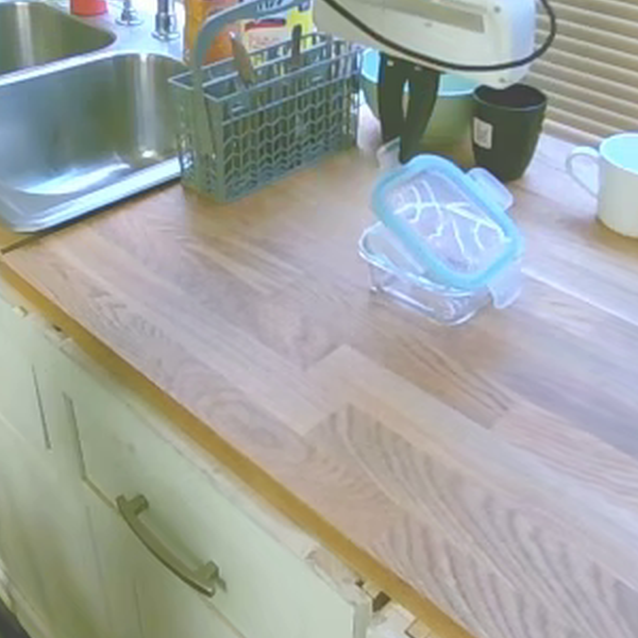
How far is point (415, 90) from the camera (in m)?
0.700
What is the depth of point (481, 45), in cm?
63.5
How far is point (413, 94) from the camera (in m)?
0.703
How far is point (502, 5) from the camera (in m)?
0.604
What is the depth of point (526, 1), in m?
0.618
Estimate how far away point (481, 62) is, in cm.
64.0
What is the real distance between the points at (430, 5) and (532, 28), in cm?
8.2
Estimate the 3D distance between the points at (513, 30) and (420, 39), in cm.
8.6
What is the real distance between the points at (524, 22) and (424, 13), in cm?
8.2
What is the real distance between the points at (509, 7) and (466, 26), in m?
0.043
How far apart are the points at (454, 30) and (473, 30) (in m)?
0.017
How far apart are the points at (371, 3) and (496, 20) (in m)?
0.120
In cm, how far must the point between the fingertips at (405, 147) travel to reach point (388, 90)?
5.8
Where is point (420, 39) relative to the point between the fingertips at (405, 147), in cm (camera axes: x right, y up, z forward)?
0.4, 8.3, -7.6
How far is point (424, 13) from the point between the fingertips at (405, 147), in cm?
13.4
